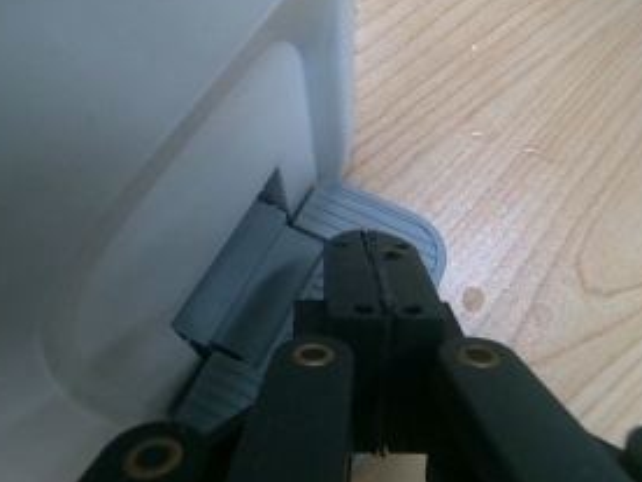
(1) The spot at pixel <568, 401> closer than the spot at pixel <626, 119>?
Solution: yes
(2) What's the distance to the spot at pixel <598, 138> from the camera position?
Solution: 0.145 meters
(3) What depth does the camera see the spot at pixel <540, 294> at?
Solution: 0.123 meters
